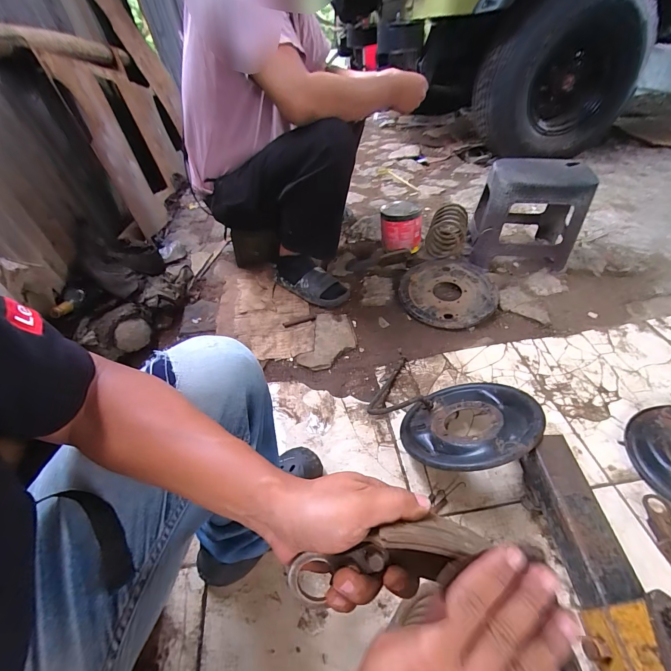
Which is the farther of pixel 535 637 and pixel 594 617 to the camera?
pixel 594 617

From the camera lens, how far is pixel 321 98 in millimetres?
737

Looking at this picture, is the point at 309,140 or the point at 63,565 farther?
the point at 309,140

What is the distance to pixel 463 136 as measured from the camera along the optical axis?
2240 millimetres

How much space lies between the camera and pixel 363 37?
6.081ft

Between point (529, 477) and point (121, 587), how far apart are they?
0.626 metres

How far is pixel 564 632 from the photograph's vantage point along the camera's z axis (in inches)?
7.82

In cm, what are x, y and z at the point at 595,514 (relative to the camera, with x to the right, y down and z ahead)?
(38.7, 26.6, 49.5)

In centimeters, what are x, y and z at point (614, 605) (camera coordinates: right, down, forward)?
(35.0, 33.8, 41.7)

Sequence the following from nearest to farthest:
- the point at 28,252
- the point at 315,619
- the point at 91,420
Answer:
1. the point at 91,420
2. the point at 315,619
3. the point at 28,252

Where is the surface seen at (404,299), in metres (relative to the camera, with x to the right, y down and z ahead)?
(0.220, -0.114, 1.063)

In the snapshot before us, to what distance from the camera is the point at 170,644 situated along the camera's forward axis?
1.791 feet

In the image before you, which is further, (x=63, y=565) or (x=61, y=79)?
(x=61, y=79)

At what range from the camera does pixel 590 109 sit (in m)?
1.511

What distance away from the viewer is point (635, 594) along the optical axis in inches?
16.83

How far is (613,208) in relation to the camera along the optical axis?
1411mm

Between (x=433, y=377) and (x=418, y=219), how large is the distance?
0.585 metres

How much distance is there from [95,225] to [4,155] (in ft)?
0.882

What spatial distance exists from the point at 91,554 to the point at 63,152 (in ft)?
3.977

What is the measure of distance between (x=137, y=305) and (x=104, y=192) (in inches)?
19.00

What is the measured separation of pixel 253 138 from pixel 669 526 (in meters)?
1.242

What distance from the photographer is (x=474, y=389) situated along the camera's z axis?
0.776 meters

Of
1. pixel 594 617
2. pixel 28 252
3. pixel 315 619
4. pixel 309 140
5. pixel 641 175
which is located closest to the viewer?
pixel 594 617
